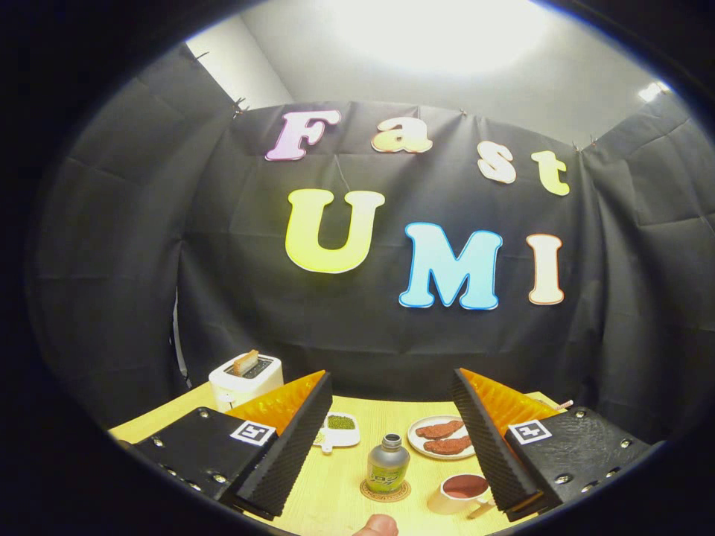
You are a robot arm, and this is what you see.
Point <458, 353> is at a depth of 68.2 cm.
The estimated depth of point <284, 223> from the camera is 78.0 cm.
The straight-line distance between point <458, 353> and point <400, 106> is 117.0 cm.
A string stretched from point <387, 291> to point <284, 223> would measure 42.1 cm.
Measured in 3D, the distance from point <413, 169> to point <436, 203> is 17.2 cm.
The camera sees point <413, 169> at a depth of 78.8 cm.
